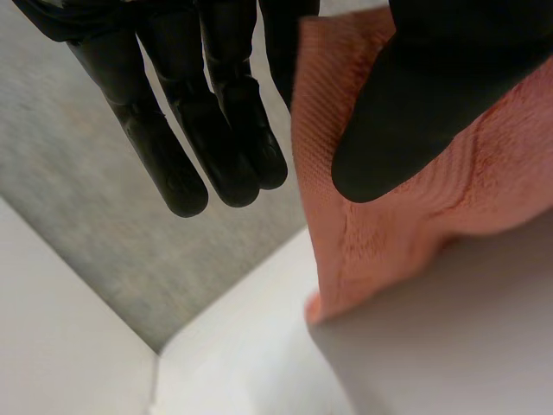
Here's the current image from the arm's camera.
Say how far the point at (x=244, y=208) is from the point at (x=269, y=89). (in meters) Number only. 0.237
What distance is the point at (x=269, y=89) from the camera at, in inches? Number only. 25.8
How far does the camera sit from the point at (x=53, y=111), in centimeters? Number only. 56.1
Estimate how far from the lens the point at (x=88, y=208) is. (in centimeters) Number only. 59.4
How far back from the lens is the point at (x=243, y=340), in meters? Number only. 0.480
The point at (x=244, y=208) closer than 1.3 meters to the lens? yes
